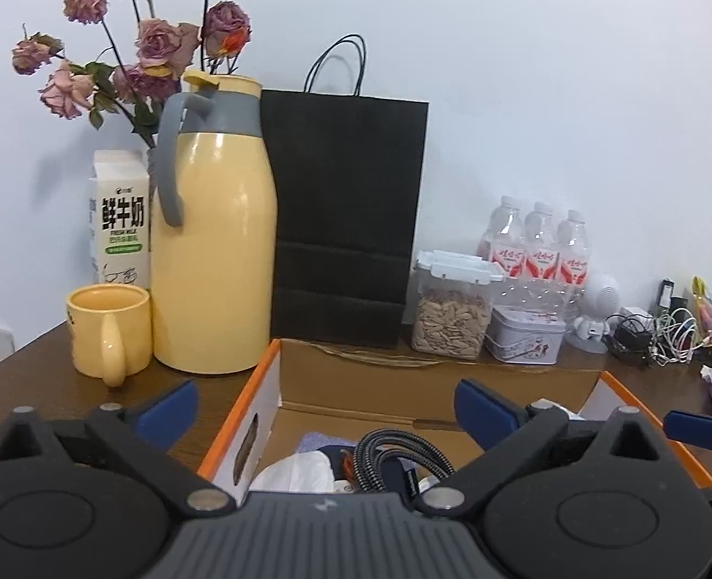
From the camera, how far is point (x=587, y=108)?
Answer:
22.2 in
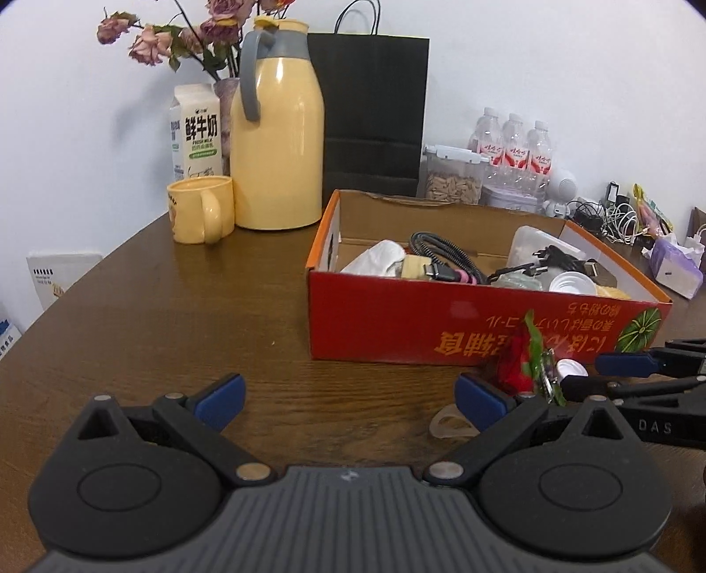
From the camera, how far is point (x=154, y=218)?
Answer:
27.1 in
